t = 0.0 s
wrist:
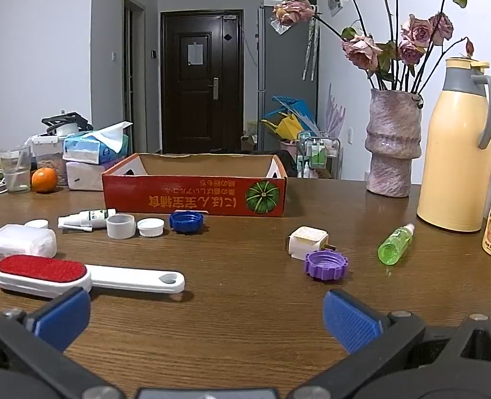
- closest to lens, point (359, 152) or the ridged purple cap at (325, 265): ridged purple cap at (325, 265)
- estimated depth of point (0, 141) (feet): 9.2
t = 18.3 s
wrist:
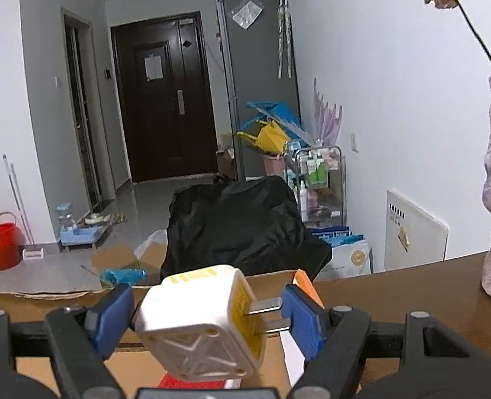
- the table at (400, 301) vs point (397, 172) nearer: table at (400, 301)
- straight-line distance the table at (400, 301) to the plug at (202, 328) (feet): 1.0
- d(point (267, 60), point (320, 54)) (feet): 2.6
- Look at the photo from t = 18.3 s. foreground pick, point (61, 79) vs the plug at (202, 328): plug at (202, 328)
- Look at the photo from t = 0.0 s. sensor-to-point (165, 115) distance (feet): 16.2
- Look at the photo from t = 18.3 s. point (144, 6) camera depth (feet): 12.9
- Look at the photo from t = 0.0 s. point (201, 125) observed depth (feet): 16.3
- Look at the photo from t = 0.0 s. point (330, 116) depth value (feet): 8.7
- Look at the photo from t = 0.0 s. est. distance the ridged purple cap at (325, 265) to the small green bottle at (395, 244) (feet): 0.4
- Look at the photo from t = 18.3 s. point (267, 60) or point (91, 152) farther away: point (91, 152)
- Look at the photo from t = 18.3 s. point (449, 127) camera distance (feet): 2.8
